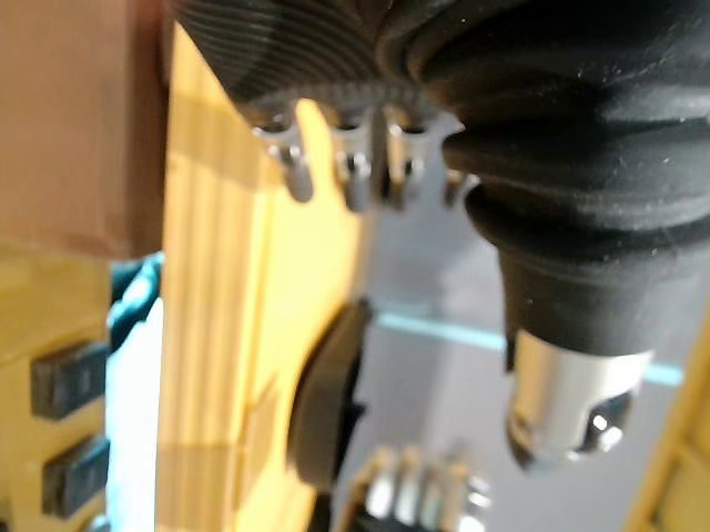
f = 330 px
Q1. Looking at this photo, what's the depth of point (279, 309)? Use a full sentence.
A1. Point (279, 309) appears at a camera distance of 238 millimetres.

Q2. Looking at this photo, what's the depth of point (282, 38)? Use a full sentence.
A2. Point (282, 38) appears at a camera distance of 74 millimetres.

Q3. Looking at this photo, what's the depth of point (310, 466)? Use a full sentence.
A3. Point (310, 466) appears at a camera distance of 292 millimetres.

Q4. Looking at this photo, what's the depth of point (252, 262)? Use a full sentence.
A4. Point (252, 262) appears at a camera distance of 189 millimetres.

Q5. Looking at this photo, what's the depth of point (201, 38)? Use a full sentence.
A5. Point (201, 38) appears at a camera distance of 77 millimetres.

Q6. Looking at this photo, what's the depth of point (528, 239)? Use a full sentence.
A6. Point (528, 239) appears at a camera distance of 80 millimetres.

